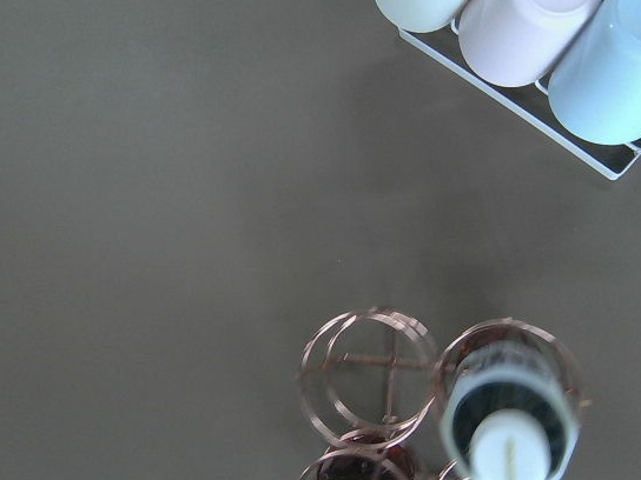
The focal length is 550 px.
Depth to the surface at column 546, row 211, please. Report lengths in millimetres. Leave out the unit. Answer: 456
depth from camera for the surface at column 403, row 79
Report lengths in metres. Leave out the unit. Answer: 0.502
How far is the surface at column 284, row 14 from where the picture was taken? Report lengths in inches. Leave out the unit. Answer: 21.2
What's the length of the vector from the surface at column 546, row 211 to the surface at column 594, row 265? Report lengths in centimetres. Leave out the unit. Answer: 5.9
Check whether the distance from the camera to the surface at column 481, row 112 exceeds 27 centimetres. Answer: Yes.
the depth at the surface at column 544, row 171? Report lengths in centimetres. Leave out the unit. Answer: 46.1
